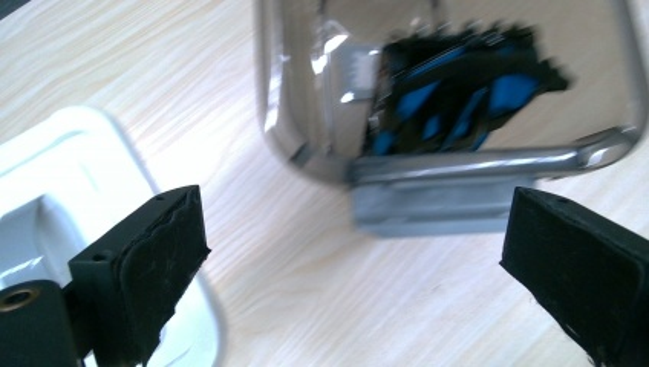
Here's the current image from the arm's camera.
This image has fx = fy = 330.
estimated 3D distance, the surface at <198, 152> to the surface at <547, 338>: 0.30m
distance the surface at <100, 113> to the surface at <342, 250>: 0.23m
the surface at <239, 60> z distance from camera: 0.29m
